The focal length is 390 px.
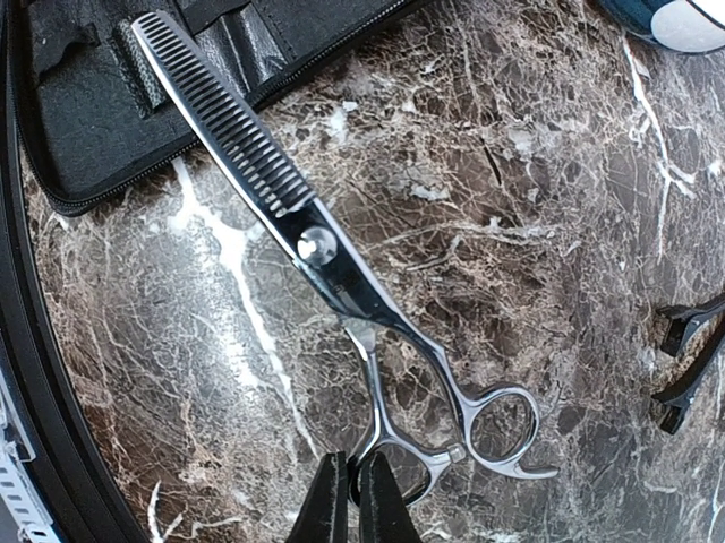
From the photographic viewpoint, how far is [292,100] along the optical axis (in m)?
0.151

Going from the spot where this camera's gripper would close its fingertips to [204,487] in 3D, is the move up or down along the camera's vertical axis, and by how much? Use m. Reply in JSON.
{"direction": "down", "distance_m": 0.055}

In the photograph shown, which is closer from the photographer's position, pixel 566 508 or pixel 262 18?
pixel 262 18

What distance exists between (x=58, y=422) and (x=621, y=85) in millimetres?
350

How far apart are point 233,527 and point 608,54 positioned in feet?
1.025

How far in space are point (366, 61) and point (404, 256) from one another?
85mm

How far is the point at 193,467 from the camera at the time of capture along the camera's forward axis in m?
0.163

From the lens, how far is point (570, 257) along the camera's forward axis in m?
0.155

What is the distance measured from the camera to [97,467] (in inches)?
6.44

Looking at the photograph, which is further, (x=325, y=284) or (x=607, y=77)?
(x=607, y=77)

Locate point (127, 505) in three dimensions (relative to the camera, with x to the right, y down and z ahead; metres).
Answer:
(-0.126, 0.130, 0.165)

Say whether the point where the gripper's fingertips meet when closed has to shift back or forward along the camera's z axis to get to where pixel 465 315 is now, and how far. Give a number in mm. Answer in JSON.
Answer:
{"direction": "forward", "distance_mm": 64}

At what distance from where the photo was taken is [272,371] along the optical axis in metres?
0.159

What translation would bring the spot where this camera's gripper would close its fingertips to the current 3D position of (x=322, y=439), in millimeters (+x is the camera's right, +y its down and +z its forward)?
(-14, 22, 68)

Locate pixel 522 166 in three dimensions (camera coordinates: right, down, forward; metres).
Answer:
(0.074, -0.046, 0.153)

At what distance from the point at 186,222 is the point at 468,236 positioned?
11.9 centimetres

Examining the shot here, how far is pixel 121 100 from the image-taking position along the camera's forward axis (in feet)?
0.455

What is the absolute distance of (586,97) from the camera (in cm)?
15.0

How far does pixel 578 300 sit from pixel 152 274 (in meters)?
0.192

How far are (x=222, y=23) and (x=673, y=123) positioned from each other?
234 mm

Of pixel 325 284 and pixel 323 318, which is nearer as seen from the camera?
pixel 325 284

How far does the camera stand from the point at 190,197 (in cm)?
15.4

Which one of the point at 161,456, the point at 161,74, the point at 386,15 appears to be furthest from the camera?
the point at 161,456

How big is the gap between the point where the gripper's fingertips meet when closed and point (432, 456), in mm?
30

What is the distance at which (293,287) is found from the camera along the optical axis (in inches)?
6.16

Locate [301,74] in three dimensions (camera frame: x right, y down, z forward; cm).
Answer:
(-2.0, -8.1, 14.3)

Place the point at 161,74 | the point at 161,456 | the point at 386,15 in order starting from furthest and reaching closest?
1. the point at 161,456
2. the point at 386,15
3. the point at 161,74
